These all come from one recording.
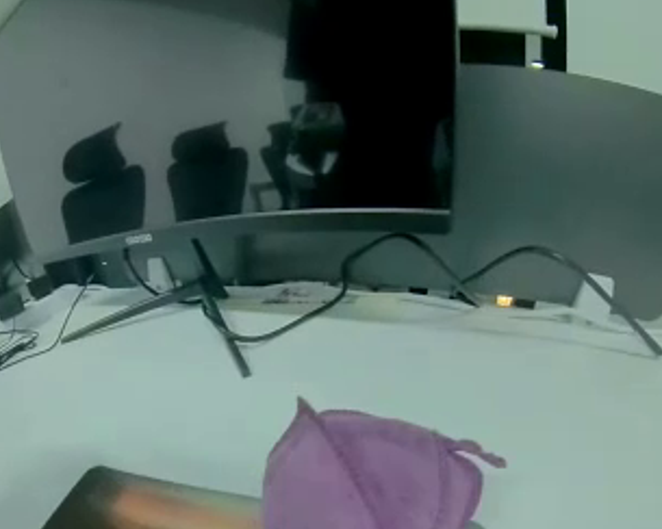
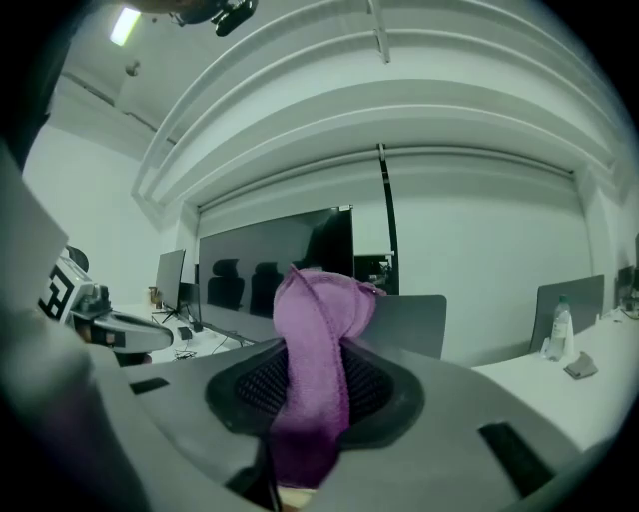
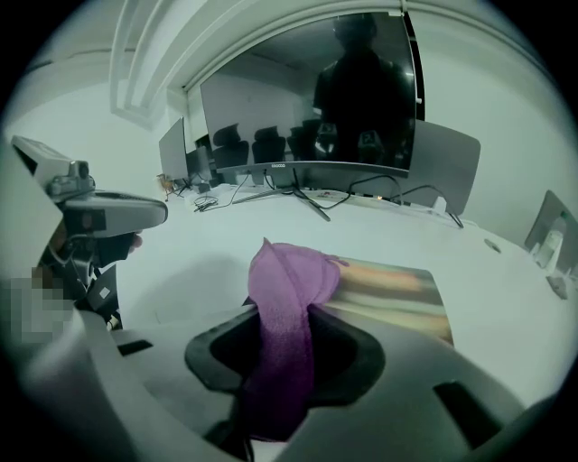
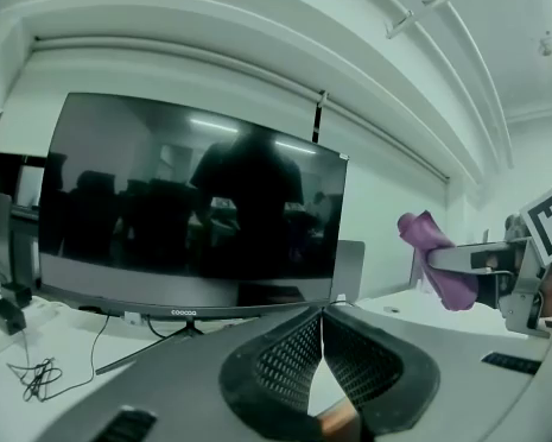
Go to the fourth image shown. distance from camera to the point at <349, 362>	7.3 centimetres.
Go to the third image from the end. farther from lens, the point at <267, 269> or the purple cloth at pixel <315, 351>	The point at <267, 269>.
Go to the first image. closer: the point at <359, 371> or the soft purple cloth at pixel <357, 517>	The soft purple cloth at pixel <357, 517>.
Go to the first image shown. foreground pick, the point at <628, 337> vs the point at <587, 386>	The point at <587, 386>.
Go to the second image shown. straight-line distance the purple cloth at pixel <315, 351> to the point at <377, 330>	38.0 centimetres.
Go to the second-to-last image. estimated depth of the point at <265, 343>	8.2 centimetres.
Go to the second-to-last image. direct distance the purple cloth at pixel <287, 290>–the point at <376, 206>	37.2 centimetres.
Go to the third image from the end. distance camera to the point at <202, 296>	50.5 centimetres.
